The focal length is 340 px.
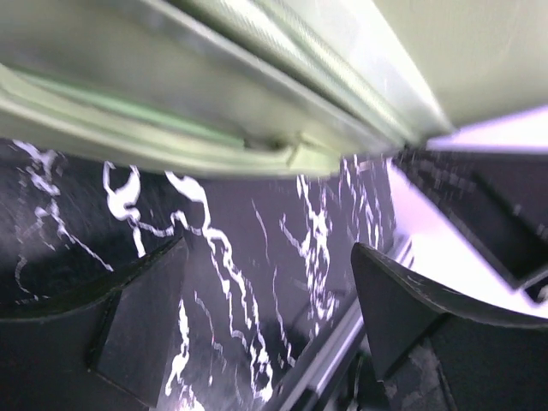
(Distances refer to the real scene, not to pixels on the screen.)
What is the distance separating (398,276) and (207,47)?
85 mm

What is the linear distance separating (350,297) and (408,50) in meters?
0.33

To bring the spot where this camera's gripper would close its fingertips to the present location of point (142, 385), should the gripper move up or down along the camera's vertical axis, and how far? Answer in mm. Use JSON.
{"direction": "down", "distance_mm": 33}

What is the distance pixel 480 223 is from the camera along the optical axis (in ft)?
0.50

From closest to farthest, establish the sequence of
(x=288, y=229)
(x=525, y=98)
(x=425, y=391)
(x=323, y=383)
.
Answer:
(x=425, y=391) < (x=525, y=98) < (x=288, y=229) < (x=323, y=383)

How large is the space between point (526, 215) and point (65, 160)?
0.21 m

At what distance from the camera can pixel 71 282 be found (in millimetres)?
151

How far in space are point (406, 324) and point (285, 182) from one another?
215 millimetres

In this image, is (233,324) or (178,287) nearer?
(178,287)

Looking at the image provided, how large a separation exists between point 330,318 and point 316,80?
29.2cm

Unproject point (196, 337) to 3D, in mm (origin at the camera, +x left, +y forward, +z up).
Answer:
(49, 206, -80)

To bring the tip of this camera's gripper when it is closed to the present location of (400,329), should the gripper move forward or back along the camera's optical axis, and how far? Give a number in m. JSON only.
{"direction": "back", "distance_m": 0.055}

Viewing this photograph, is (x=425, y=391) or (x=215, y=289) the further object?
(x=215, y=289)

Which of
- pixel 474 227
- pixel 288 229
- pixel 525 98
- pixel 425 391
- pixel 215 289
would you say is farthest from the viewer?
pixel 288 229

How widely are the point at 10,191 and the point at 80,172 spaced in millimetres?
29

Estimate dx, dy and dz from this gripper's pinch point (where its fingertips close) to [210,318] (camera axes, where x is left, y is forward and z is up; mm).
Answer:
(40, 67, -52)

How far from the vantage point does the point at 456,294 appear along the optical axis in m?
0.09

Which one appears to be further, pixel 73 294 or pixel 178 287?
pixel 178 287

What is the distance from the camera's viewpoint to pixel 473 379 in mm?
62

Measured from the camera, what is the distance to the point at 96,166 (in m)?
0.16

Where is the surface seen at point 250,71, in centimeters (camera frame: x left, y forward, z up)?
(0.7, 9.7, 4.0)

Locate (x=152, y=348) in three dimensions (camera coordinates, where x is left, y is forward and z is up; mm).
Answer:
(39, 105, -44)

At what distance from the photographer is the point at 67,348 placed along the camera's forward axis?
0.06m

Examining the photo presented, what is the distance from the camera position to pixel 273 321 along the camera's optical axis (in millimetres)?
270

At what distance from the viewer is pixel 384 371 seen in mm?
107

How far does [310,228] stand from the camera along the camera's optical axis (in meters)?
0.33

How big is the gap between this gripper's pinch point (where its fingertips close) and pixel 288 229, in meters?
0.15
